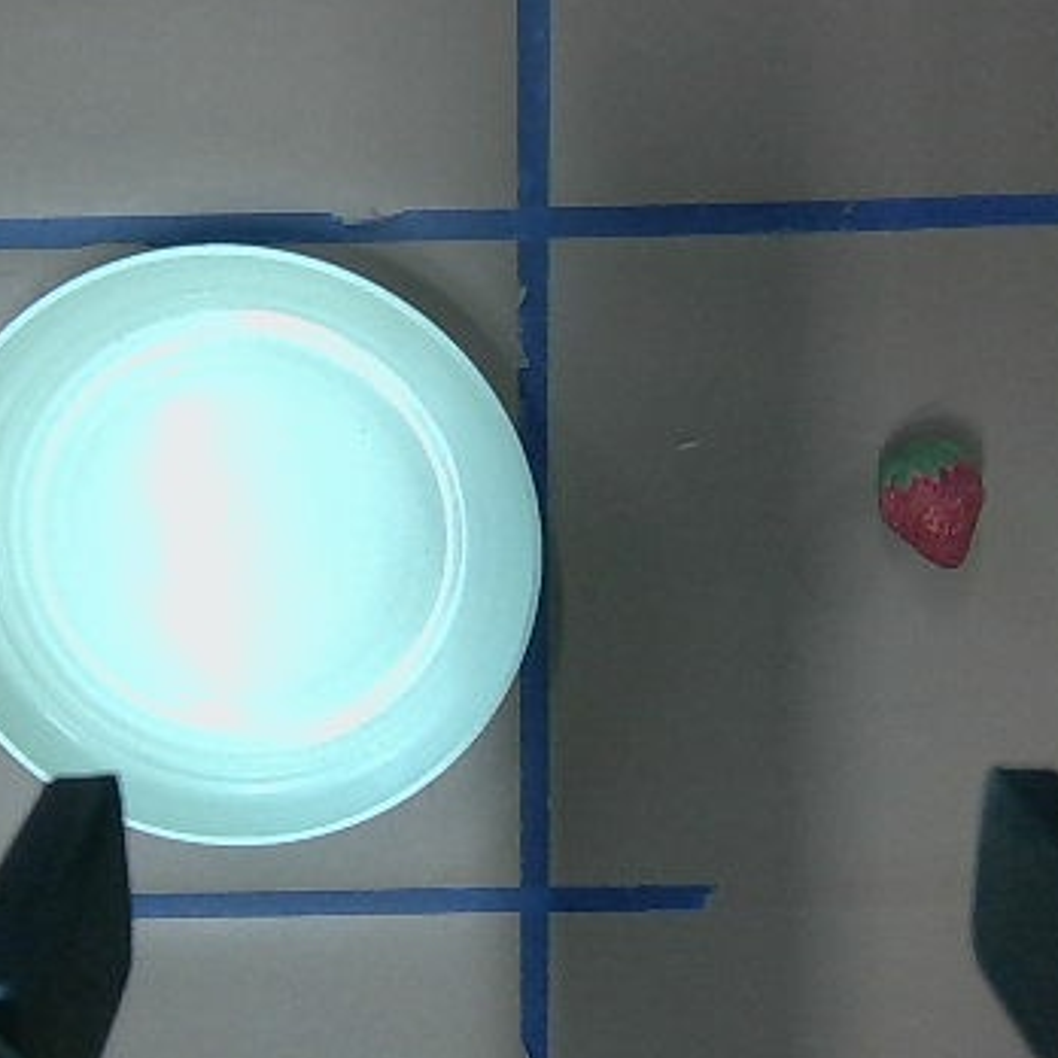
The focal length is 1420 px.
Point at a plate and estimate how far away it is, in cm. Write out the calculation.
Location: (229, 548)
Edges: (229, 247), (229, 843)
Size in pixels = 843 - 247 = 596 px
Actual size ~ 19.9 cm
Depth = focal length * actual size / size in pixels = 1420 * 19.9 / 596 = 47.4 cm
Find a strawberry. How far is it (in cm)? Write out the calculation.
Location: (931, 481)
Edges: (931, 436), (931, 560)
Size in pixels = 560 - 436 = 124 px
Actual size ~ 4.0 cm
Depth = focal length * actual size / size in pixels = 1420 * 4.0 / 124 = 45.8 cm
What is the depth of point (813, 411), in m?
0.47
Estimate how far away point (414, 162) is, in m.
0.45
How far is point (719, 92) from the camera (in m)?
0.44
